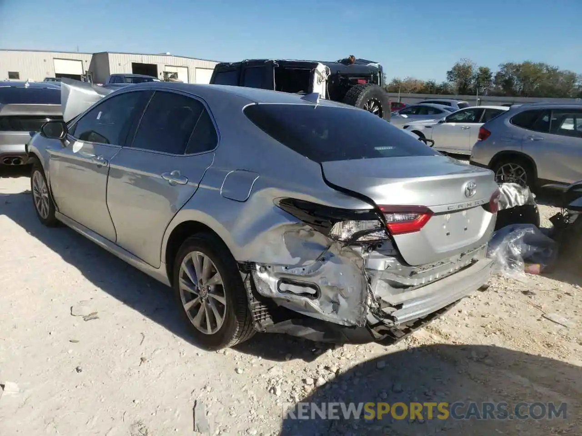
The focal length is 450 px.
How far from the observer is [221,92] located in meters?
3.16

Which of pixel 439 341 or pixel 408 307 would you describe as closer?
pixel 408 307

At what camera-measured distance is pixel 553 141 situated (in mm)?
7055

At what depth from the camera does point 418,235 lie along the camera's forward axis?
92.7 inches

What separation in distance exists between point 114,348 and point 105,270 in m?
1.36

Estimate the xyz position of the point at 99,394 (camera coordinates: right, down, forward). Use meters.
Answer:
(-1.08, 1.00, 2.57)

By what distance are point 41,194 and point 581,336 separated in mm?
5358

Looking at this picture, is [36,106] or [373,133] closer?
[373,133]

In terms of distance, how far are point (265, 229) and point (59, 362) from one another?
5.29 ft

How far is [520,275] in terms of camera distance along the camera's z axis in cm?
441

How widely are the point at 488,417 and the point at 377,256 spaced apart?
1.12 meters

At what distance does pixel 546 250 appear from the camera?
462 cm

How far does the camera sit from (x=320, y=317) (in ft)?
7.65

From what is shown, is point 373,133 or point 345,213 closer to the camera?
point 345,213

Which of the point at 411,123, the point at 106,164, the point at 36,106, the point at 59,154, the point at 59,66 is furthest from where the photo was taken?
the point at 59,66

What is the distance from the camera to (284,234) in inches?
94.1

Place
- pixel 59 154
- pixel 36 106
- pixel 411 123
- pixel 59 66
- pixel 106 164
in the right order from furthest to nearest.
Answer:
pixel 59 66, pixel 411 123, pixel 36 106, pixel 59 154, pixel 106 164

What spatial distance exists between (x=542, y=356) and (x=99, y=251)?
4008mm

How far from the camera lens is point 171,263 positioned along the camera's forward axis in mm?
3201

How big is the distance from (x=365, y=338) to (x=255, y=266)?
2.29ft

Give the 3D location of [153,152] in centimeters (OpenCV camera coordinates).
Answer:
(-100, -47, 331)

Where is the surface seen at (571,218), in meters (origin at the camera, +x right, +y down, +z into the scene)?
(2.97, 0.01, 4.81)

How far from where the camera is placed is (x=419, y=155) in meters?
3.07
